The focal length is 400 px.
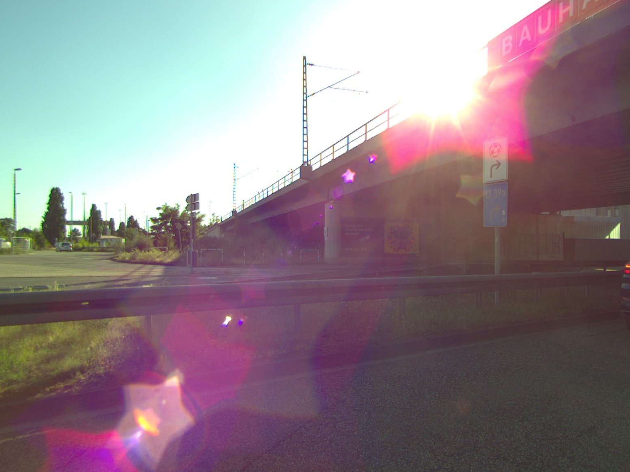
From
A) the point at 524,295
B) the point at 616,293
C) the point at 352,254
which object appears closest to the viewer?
the point at 616,293

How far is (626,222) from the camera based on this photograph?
7094 centimetres

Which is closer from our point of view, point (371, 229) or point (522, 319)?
point (522, 319)

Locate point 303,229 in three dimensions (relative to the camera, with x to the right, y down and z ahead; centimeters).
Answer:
(-212, -122, 7597)

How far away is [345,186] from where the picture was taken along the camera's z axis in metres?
29.3

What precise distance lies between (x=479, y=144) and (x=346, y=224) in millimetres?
22224

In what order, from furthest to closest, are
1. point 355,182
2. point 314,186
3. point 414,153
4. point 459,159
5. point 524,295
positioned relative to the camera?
point 314,186 → point 355,182 → point 414,153 → point 459,159 → point 524,295

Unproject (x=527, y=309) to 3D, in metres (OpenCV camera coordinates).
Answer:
(4.04, 1.35, 7.79)

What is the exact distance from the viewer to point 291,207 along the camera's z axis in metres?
43.0

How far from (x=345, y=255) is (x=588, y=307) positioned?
2287 centimetres

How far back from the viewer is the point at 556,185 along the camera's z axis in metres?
26.2

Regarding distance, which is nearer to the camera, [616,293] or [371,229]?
[616,293]

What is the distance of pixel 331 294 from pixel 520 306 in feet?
14.9

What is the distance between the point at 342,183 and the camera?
97.8ft

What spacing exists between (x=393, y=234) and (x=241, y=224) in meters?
40.8

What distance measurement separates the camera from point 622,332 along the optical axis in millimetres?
6891

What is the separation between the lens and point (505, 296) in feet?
31.4

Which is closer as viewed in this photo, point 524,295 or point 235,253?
point 524,295

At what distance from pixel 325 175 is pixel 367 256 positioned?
22.8ft

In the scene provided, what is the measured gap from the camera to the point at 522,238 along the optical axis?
1588 inches

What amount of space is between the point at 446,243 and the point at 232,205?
43.9 meters

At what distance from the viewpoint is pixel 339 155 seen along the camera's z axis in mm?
24469

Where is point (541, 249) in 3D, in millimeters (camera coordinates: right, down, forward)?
(23026, 1280, 41646)
